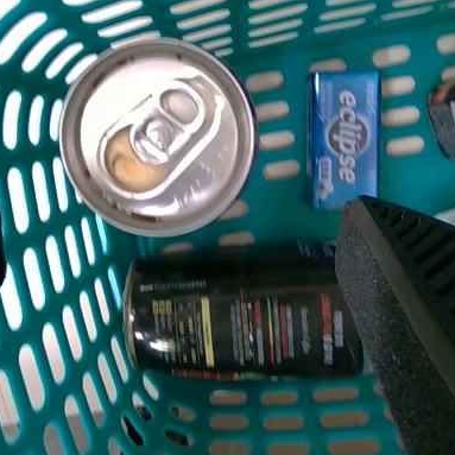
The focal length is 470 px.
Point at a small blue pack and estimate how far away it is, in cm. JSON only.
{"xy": [342, 99], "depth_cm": 24.6}
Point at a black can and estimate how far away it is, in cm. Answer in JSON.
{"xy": [261, 310], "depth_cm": 22.0}
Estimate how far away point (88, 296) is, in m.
0.233
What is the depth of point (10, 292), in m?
0.175
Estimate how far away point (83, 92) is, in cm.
13.1
